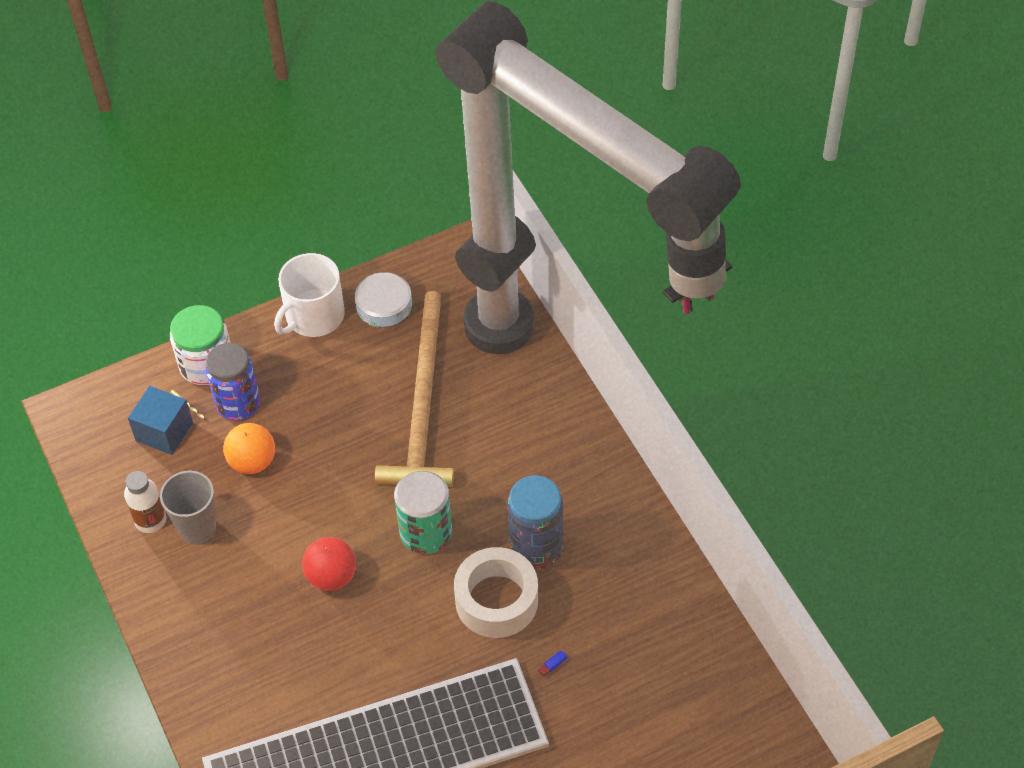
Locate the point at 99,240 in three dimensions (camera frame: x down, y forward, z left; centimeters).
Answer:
(-28.9, 384.3, 83.1)

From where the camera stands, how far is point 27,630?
10.995ft

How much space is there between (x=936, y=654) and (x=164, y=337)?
1.569 metres

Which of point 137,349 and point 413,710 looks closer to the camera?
point 413,710

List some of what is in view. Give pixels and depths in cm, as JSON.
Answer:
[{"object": "hammer", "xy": [420, 402], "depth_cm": 277.7}]

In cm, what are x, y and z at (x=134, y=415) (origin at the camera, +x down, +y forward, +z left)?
(4.5, 273.1, 54.1)

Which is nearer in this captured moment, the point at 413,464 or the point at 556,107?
the point at 556,107

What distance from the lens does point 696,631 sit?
2.587m

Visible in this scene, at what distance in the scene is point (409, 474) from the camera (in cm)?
261.0

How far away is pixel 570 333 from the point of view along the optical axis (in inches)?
111.45

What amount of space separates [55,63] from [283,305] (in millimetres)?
1568

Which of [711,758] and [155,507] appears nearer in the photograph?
[711,758]

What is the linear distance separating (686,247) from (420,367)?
0.593 m

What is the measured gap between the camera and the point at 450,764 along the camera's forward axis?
8.099 ft

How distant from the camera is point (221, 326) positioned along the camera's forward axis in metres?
2.771

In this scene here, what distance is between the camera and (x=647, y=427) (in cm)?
266.4

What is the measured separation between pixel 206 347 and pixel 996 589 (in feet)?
4.869

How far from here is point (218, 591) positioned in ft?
8.654
